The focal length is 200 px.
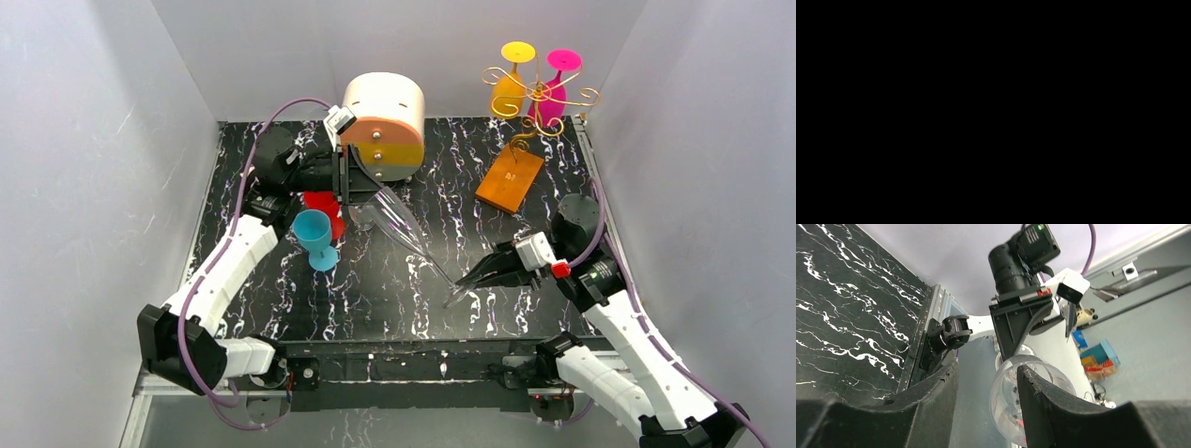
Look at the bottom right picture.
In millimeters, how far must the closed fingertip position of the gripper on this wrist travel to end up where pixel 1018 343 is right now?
177

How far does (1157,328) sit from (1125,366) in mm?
622

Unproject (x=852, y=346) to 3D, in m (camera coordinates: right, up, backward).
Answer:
(-0.302, -0.020, -0.438)

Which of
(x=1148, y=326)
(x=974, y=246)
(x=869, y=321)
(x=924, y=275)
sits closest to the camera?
(x=869, y=321)

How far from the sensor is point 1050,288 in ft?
1.08

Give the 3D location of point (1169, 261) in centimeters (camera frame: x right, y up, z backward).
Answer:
(218.7, 92.9, -242.3)

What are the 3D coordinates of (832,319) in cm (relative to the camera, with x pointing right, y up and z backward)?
(-33.6, 4.0, -42.6)

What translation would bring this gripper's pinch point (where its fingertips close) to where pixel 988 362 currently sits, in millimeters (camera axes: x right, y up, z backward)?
(-1, -94, -764)

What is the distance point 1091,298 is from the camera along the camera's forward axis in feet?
10.41

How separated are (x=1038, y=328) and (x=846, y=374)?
0.50 meters

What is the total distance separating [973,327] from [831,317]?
1.087 feet

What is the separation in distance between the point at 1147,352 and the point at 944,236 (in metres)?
2.71

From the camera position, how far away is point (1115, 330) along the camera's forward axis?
8.907ft

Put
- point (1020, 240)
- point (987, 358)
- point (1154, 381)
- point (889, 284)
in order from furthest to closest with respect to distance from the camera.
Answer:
point (1154, 381) → point (987, 358) → point (889, 284) → point (1020, 240)

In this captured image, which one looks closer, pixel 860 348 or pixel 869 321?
pixel 860 348

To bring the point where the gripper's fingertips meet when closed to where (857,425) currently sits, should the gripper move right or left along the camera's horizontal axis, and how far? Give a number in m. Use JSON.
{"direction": "left", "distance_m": 0.024}

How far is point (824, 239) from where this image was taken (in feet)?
1.59

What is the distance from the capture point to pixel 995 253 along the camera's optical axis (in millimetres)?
358

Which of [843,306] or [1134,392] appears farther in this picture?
[1134,392]

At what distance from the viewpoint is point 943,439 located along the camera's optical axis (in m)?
0.10

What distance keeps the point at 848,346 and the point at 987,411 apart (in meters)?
0.51

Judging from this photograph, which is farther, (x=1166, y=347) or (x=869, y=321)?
(x=1166, y=347)

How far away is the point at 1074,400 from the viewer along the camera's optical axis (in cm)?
7.4

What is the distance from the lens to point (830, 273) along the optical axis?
46.1cm

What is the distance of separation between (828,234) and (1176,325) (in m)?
3.22

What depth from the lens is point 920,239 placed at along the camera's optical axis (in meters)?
0.68

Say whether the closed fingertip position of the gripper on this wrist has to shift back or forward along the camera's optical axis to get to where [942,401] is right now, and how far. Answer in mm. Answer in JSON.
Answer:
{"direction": "back", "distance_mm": 57}
